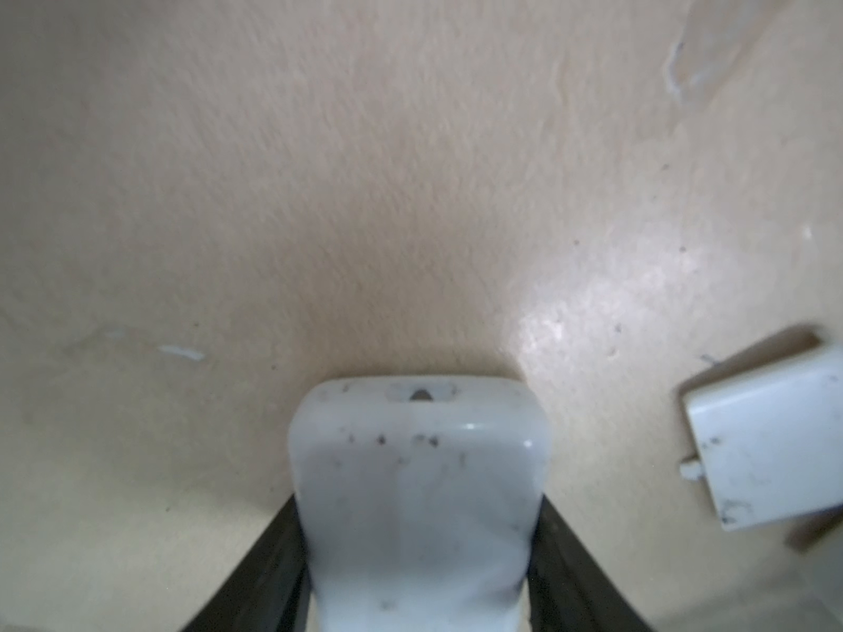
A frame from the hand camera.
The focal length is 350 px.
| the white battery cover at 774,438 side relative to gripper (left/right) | Right |
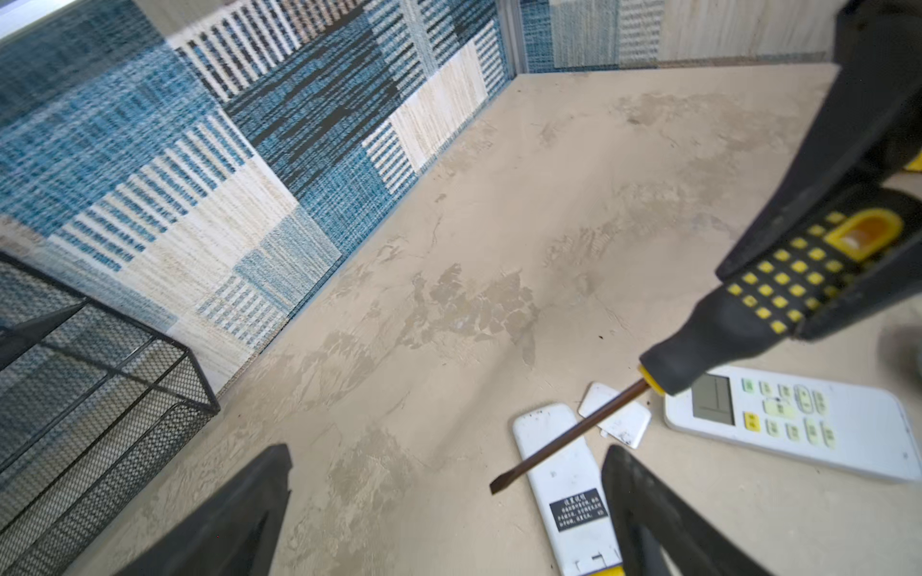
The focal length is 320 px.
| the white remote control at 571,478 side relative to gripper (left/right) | Right |
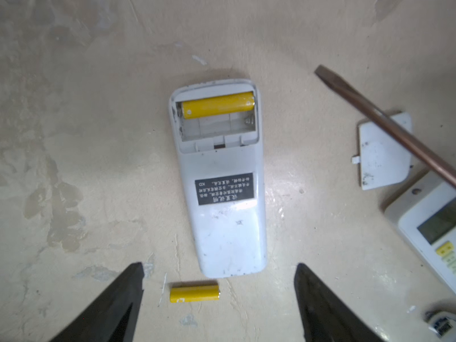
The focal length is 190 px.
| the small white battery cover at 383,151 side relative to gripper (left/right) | Right |
